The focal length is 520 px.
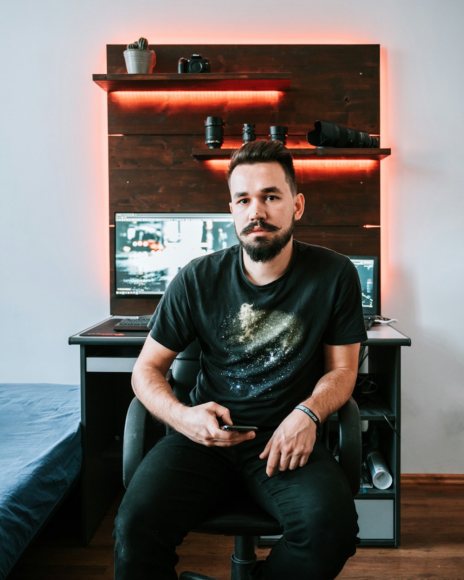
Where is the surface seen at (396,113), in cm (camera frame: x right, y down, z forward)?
(81, -87, 256)

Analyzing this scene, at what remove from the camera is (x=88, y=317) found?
2.71 metres

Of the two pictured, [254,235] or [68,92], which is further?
[68,92]

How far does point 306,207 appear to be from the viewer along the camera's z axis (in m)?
2.58

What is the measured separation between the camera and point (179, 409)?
4.58ft

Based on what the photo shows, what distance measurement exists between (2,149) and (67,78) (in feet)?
1.63

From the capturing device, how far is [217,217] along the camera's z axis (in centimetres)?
255

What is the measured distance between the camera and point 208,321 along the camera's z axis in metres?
1.54

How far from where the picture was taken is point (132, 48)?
245 cm

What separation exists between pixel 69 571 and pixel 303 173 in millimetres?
2000

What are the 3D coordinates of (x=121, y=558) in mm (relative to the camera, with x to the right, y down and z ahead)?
(-257, 623, 1200)

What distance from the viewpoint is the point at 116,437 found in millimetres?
2473

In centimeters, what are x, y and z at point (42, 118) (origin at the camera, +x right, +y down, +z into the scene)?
(-97, -88, 264)

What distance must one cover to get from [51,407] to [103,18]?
1.91 metres

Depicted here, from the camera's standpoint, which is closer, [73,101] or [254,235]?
[254,235]

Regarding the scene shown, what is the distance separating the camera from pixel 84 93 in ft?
8.63

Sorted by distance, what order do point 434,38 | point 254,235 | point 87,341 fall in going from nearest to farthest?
point 254,235 < point 87,341 < point 434,38

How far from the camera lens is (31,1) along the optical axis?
2604 millimetres

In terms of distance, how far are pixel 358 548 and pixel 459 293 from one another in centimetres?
131

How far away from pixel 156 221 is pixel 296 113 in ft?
2.87

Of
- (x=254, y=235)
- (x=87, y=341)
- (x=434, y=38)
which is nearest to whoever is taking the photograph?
(x=254, y=235)

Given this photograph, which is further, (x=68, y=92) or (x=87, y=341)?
(x=68, y=92)

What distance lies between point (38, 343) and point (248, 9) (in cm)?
201
